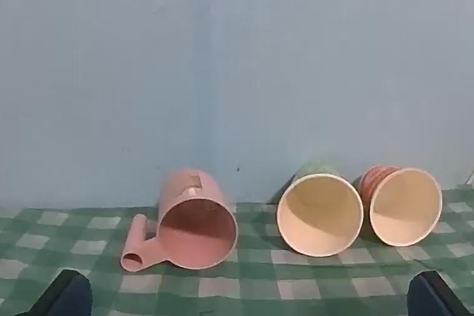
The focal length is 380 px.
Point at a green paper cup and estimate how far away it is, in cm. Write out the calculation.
Position in the image: (320, 212)
Endpoints: (285, 191), (357, 236)
Apparent size = √((357 - 285)² + (236 - 191)²) = 85 px
True size ≈ 9.0 cm
Depth = focal length · true size / apparent size = 380 · 9.0 / 85 = 40.2 cm
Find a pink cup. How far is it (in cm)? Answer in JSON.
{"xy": [196, 223], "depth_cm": 42.4}
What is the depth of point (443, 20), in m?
0.474
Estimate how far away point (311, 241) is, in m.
0.399
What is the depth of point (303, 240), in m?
0.398
